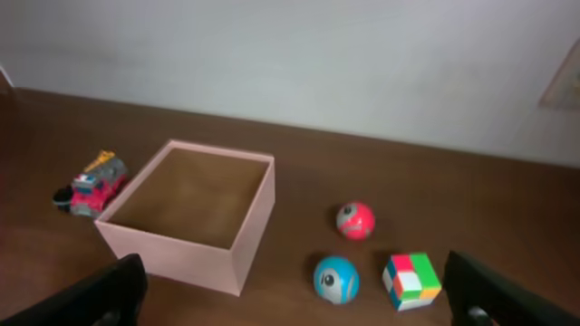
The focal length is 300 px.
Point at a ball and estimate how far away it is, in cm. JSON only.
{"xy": [355, 218], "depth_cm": 44.7}
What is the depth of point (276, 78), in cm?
69.1
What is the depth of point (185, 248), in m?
0.352
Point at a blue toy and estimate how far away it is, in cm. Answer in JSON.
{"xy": [335, 273], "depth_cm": 37.0}
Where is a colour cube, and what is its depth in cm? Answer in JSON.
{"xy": [410, 276], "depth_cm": 37.6}
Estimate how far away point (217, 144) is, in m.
0.679
